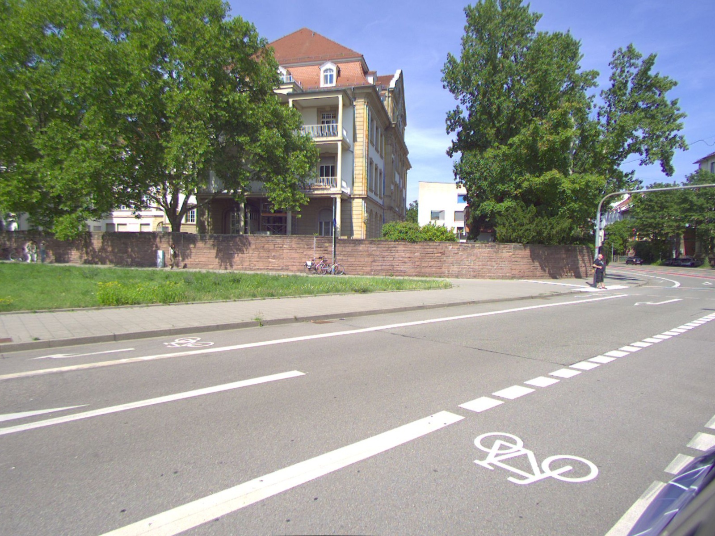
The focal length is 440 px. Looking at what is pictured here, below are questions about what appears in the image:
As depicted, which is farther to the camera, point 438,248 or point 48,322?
point 438,248

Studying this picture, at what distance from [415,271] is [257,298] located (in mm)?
16226

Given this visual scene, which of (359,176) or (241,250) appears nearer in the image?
(241,250)

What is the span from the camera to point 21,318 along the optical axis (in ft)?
27.7

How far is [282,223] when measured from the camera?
38.8m

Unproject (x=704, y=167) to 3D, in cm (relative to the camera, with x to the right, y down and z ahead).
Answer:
(5525, -1548, 7468)

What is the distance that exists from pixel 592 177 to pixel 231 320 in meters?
26.2

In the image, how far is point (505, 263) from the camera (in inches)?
1165

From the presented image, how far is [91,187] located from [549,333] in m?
25.3

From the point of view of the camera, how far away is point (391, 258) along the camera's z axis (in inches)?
1084

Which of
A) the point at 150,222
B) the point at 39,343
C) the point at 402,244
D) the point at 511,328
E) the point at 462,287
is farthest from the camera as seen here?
the point at 150,222

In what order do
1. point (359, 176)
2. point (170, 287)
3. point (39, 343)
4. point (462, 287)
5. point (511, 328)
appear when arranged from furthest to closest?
point (359, 176) > point (462, 287) > point (170, 287) > point (511, 328) > point (39, 343)

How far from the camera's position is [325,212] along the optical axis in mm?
40593

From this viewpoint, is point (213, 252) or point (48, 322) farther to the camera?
point (213, 252)

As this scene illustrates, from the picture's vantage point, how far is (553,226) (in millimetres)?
29948

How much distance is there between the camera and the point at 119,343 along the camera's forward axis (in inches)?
290

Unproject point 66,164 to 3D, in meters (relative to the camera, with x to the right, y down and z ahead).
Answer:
(-16.91, -5.79, 24.65)

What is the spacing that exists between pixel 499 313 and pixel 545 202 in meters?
19.8

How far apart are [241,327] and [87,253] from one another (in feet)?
91.5

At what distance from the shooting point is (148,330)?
8.10m

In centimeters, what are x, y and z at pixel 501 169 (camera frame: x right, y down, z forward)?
(1012, -677, 3214)

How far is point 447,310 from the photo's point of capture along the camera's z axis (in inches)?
524

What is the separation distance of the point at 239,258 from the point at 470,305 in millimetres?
17544
